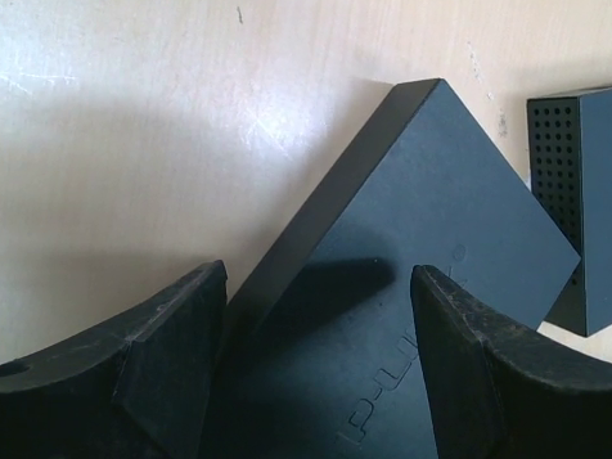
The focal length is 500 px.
### So how far away from us is pixel x=8, y=148 in this picture? A rough figure will do.
Roughly 5 inches

### What's the depth to pixel x=133, y=237? A rough figure will do.
Roughly 6 inches

### What's the depth of pixel x=292, y=243 in this frame? A rough figure will do.
Roughly 6 inches

### How far away does pixel x=422, y=129 sit from the point where this was shot? A rough figure will do.
Roughly 6 inches

### Pixel x=417, y=199 is how far from the camera? A rough figure will do.
Roughly 6 inches

### Find the distance between pixel x=358, y=194 and the camera. A rough figure will do.
Roughly 6 inches

### Find out if pixel x=111, y=93 is farther than 3 inches from the camera
Yes

